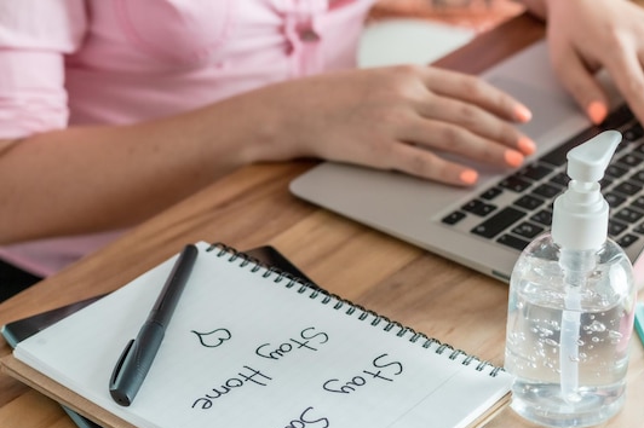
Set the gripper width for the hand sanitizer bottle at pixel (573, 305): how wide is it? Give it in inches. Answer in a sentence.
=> To fit around the hand sanitizer bottle at pixel (573, 305), the fingers should spread 2.8 in.
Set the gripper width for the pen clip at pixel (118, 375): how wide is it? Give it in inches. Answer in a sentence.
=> To fit around the pen clip at pixel (118, 375), the fingers should spread 0.2 in.
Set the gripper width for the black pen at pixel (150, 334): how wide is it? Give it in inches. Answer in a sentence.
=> To fit around the black pen at pixel (150, 334), the fingers should spread 0.5 in.
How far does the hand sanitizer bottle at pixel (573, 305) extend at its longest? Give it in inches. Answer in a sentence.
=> Taking its longest dimension, the hand sanitizer bottle at pixel (573, 305) measures about 6.4 in.
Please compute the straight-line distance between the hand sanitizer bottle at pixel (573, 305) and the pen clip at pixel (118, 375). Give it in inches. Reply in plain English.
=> Straight-line distance, the hand sanitizer bottle at pixel (573, 305) to the pen clip at pixel (118, 375): 10.1 in.
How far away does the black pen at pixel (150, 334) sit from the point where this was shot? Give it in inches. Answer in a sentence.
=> In camera coordinates, the black pen at pixel (150, 334) has a depth of 39.5 in.
